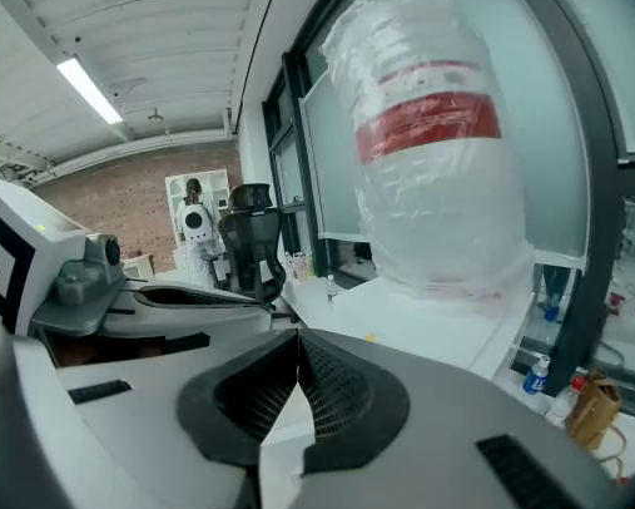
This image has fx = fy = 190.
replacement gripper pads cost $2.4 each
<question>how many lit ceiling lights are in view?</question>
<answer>There is one lit ceiling light.</answer>
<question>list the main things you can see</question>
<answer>I can see a plastic-wrapped white roll with a red band, a white table, a black office chair, bottles, a brown paper bag, a white shelf, windows and a brick wall.</answer>
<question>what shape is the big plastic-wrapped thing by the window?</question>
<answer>It's roughly a cylinder standing upright.</answer>
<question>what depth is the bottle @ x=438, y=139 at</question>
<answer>~0.17 m</answer>
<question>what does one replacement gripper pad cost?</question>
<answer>One replacement gripper pad costs $2.4.</answer>
